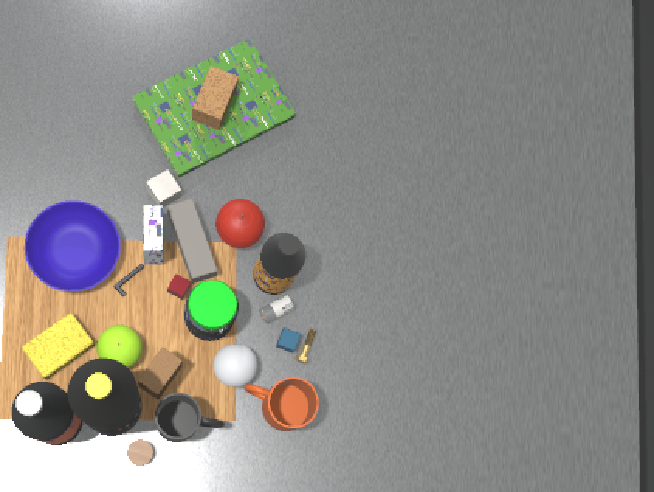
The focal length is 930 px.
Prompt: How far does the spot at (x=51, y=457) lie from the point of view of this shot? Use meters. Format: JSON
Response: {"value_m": 1.36}

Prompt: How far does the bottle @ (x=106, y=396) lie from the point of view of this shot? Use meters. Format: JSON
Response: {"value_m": 1.11}

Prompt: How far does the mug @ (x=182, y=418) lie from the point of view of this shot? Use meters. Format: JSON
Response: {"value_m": 1.40}

